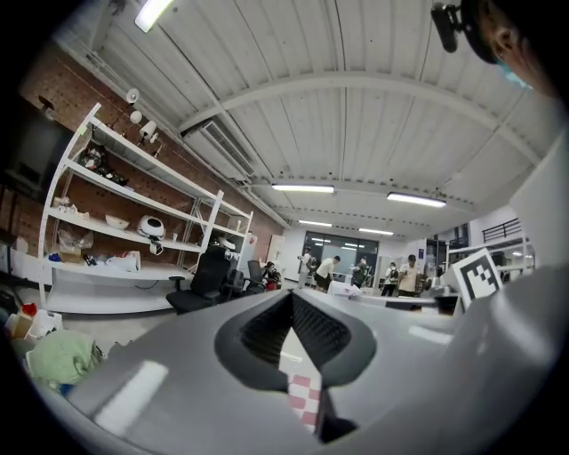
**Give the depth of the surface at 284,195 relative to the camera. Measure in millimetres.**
Roughly 3800 millimetres from the viewpoint.

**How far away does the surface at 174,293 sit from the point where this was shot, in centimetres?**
122.0 centimetres from the camera.

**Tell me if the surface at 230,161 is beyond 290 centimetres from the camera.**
No.

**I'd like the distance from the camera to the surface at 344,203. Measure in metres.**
3.433 metres from the camera.

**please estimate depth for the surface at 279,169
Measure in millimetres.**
Estimated at 2592 millimetres.

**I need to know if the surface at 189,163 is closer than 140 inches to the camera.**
Yes.

